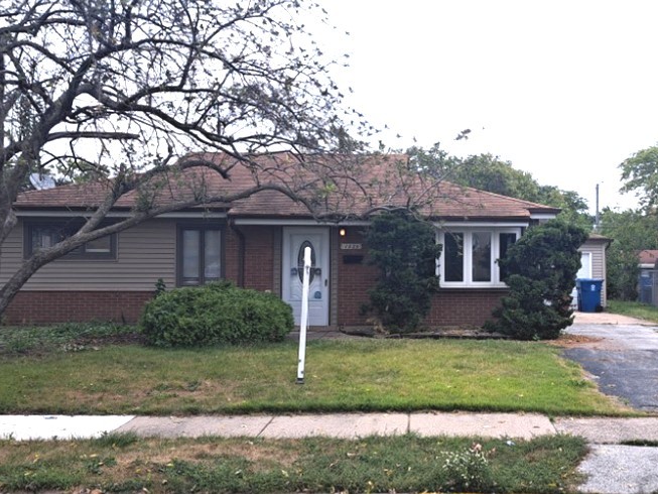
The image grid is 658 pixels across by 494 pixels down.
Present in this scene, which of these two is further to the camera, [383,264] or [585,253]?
[585,253]

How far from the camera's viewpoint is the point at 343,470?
556 centimetres

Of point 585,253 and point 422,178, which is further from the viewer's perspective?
point 585,253

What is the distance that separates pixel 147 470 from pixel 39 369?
482 centimetres

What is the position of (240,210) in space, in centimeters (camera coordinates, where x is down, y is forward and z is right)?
(-78, 1458, -188)

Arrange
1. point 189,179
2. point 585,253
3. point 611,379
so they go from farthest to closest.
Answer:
point 585,253, point 189,179, point 611,379

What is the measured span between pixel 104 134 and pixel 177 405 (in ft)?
17.2

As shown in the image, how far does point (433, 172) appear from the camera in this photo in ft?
42.6

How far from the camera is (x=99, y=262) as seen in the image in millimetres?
15582

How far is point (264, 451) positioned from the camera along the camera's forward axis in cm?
619

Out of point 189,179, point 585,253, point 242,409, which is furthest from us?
point 585,253

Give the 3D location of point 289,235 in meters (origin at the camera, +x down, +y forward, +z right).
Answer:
(-0.26, 15.24, -0.87)

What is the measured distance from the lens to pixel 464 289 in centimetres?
1496

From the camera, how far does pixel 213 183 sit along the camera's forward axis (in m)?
16.3

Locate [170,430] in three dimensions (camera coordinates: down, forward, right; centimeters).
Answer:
(187, 699, -161)

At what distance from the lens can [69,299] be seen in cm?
1553

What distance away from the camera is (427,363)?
10.0 m

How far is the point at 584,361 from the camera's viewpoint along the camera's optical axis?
418 inches

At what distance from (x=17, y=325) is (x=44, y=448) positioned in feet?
32.5

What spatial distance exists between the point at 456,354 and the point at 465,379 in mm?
1873

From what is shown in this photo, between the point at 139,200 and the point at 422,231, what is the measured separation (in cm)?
541

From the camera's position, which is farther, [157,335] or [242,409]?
[157,335]

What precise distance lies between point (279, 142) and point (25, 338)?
5.97 m
